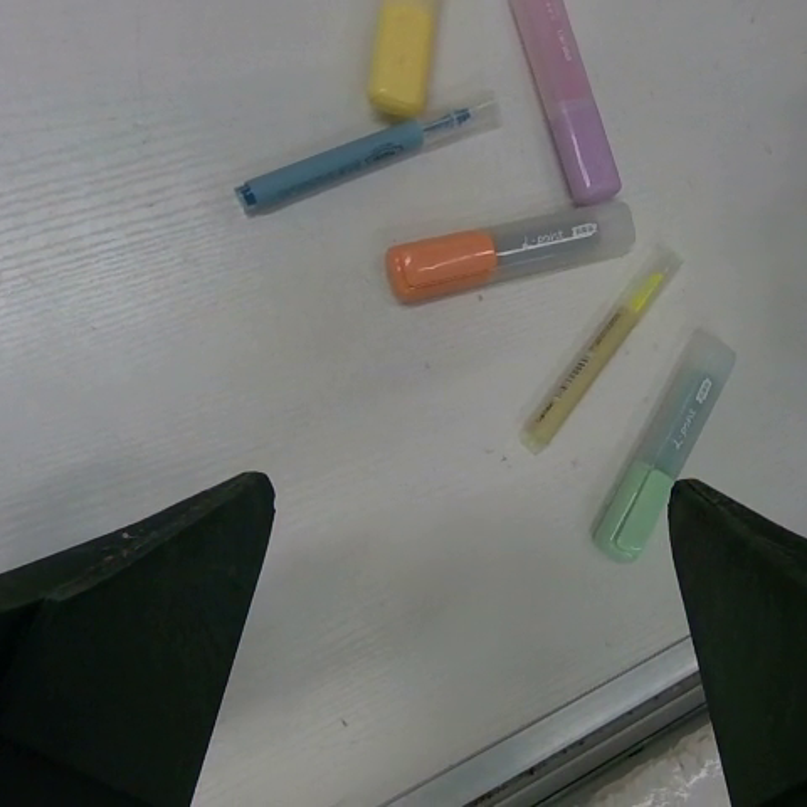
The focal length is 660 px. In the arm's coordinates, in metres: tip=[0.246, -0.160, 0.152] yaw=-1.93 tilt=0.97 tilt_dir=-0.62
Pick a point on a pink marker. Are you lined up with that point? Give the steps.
Pink marker: at (565, 101)
Spot straight below the gripper: (365, 463)
Offset right in the image: about 0.084 m
Offset up in the image: about 0.161 m
Image right, in the arm's axes = (cos(yaw), sin(yaw)) = (cos(-1.93), sin(-1.93)) = (-0.352, -0.936)
Image up, in the arm's axes = (-sin(yaw), cos(yaw)) = (0.936, -0.352)
Move = offset right * image right + offset up * image up = 0.084 * (-0.352, -0.936) + 0.161 * (0.936, -0.352) = (0.121, -0.135) m
Goal = tip + move = (0.246, -0.160) + (0.121, -0.135) = (0.367, -0.295) m
Length of the move = sqrt(0.121^2 + (-0.135)^2) = 0.181 m
Lined up (within 0.02 m)? 0.181 >= 0.02, so no
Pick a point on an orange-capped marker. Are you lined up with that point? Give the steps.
Orange-capped marker: at (491, 254)
Spot straight below the gripper: (365, 463)
Offset right in the image: about 0.049 m
Offset up in the image: about 0.088 m
Image right, in the arm's axes = (cos(yaw), sin(yaw)) = (cos(-1.93), sin(-1.93)) = (-0.352, -0.936)
Image up, in the arm's axes = (-sin(yaw), cos(yaw)) = (0.936, -0.352)
Move = offset right * image right + offset up * image up = 0.049 * (-0.352, -0.936) + 0.088 * (0.936, -0.352) = (0.065, -0.077) m
Goal = tip + move = (0.246, -0.160) + (0.065, -0.077) = (0.311, -0.237) m
Length of the move = sqrt(0.065^2 + (-0.077)^2) = 0.101 m
Lined up (within 0.02 m)? 0.101 >= 0.02, so no
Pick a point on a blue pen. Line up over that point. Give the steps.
Blue pen: at (363, 152)
Spot straight below the gripper: (365, 463)
Offset right in the image: about -0.004 m
Offset up in the image: about 0.128 m
Image right, in the arm's axes = (cos(yaw), sin(yaw)) = (cos(-1.93), sin(-1.93)) = (-0.352, -0.936)
Image up, in the arm's axes = (-sin(yaw), cos(yaw)) = (0.936, -0.352)
Move = offset right * image right + offset up * image up = -0.004 * (-0.352, -0.936) + 0.128 * (0.936, -0.352) = (0.121, -0.041) m
Goal = tip + move = (0.246, -0.160) + (0.121, -0.041) = (0.367, -0.201) m
Length of the move = sqrt(0.121^2 + (-0.041)^2) = 0.128 m
Lined up already (within 0.02 m)? 0.128 >= 0.02, so no
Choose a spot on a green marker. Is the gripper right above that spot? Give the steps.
Green marker: at (666, 448)
Spot straight below the gripper: (365, 463)
Offset right in the image: about 0.140 m
Offset up in the image: about 0.006 m
Image right, in the arm's axes = (cos(yaw), sin(yaw)) = (cos(-1.93), sin(-1.93)) = (-0.352, -0.936)
Image up, in the arm's axes = (-sin(yaw), cos(yaw)) = (0.936, -0.352)
Move = offset right * image right + offset up * image up = 0.140 * (-0.352, -0.936) + 0.006 * (0.936, -0.352) = (-0.044, -0.133) m
Goal = tip + move = (0.246, -0.160) + (-0.044, -0.133) = (0.202, -0.293) m
Length of the move = sqrt((-0.044)^2 + (-0.133)^2) = 0.140 m
Lined up (within 0.02 m)? 0.140 >= 0.02, so no
